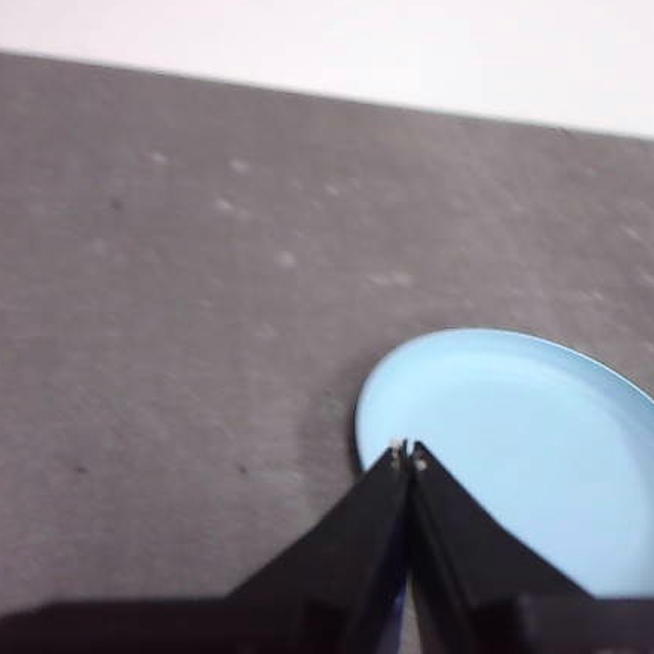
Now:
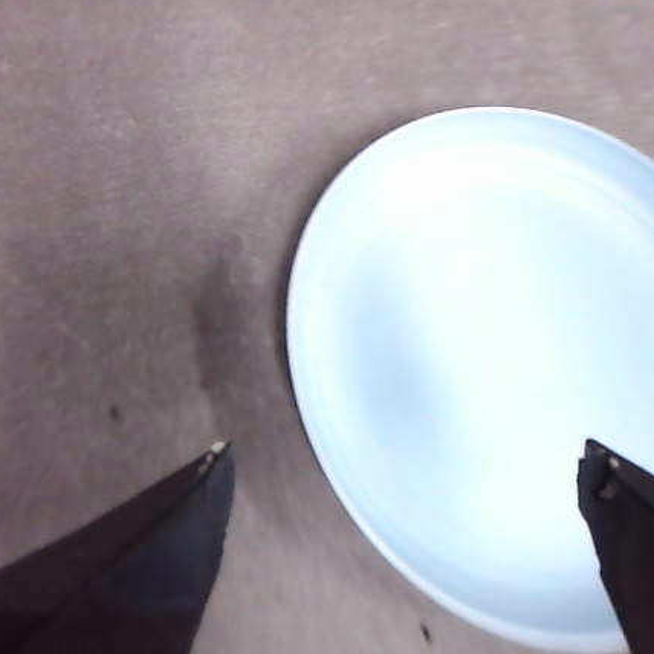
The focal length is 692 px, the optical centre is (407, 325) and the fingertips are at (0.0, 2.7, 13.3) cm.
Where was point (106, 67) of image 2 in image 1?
[261, 307]
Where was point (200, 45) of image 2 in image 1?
[318, 302]
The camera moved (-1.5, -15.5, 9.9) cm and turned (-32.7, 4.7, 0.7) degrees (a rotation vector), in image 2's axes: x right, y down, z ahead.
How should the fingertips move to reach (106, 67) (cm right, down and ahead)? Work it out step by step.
Same point in image 1: (261, 307)
Lens distortion: small
Without the rotation = (261, 307) rotated by (32.7, -4.7, -0.7) degrees = (158, -149)
Disparity in y = -149 - 67 = -216 px
Pixels from centre = -149 - 325 = -474 px
Depth = (focal length * move down - pixels from centre * move ahead) / disparity = (692 * (-15.5) - (-474) * 9.9) / (-216) = (-10726 - (-4692.6)) / (-216) = -6033.4 / (-216) = 27.9 cm
Right of the camera = (x - centre x) * depth / focal length = (106 - 407) * 27.9 / 692 = -12.1 cm
Down from the camera = (y - centre y) * depth / focal length = (67 - 325) * 27.9 / 692 = -10.4 cm
From the fingertips = (right, down, depth) - fingertips = (-12.1, -10.4, 27.9) - (0.0, 2.7, 13.3) = (-12.1, -13.1, 14.6) cm
Between the fingers? no
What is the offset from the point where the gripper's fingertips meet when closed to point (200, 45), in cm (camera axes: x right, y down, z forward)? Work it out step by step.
Same point in image 1: (318, 302)
Lens distortion: small
Without the rotation = (318, 302) rotated by (32.7, -4.7, -0.7) degrees = (229, -155)
Disparity in y = -155 - 45 = -200 px
Pixels from centre = -155 - 325 = -480 px
Depth = (focal length * move down - pixels from centre * move ahead) / disparity = (692 * (-15.5) - (-480) * 9.9) / (-200) = (-10726 - (-4752)) / (-200) = -5974 / (-200) = 29.9 cm
Right of the camera = (x - centre x) * depth / focal length = (200 - 407) * 29.9 / 692 = -8.9 cm
Down from the camera = (y - centre y) * depth / focal length = (45 - 325) * 29.9 / 692 = -12.1 cm
From the fingertips = (right, down, depth) - fingertips = (-8.9, -12.1, 29.9) - (0.0, 2.7, 13.3) = (-8.9, -14.8, 16.6) cm
Between the fingers? no
